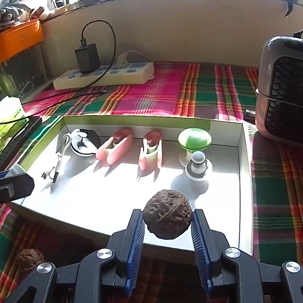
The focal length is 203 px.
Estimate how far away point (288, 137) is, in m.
0.213
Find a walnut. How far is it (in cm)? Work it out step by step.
Position in the image: (167, 218)
Opposite edges: (150, 232), (186, 196)
Size in the image = √((186 − 150)² + (232 − 196)²) = 51 px
Physical size ≈ 2.9 cm
Depth = focal length × physical size / size in the image = 203 × 2.9 / 51 = 11.5 cm
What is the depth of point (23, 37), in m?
0.357
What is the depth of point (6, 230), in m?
0.173
